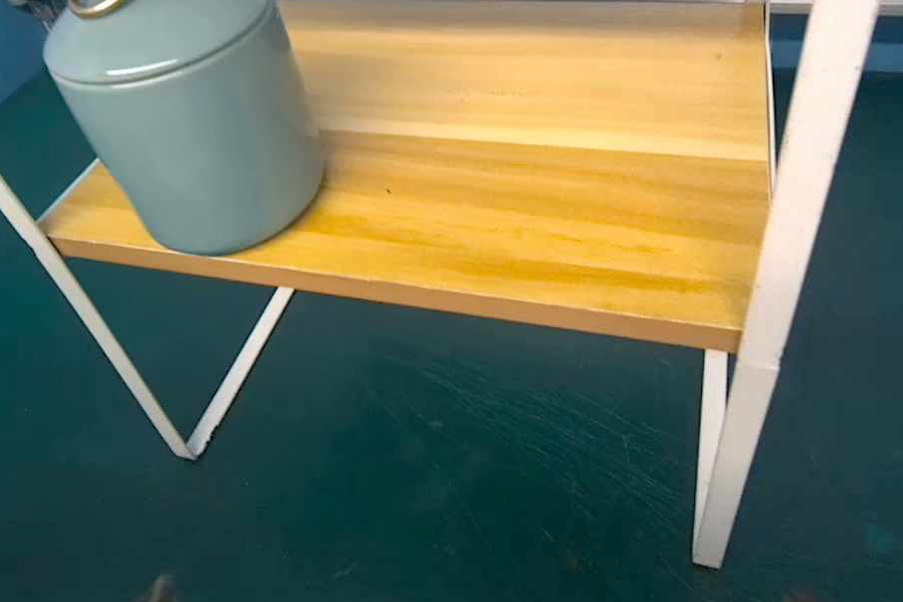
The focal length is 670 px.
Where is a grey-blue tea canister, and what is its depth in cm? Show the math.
Position in the image: (167, 49)
Opposite edges: (93, 147), (289, 44)
Apparent span = sqrt((289 - 93)^2 + (147 - 44)^2) = 221 px
Actual span: about 7.5 cm
Distance from the camera = focal length * actual span / apparent span = 670 * 7.5 / 221 = 22.7 cm
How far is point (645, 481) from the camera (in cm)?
35.7
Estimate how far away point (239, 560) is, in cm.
35.7
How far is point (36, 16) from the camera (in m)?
0.787
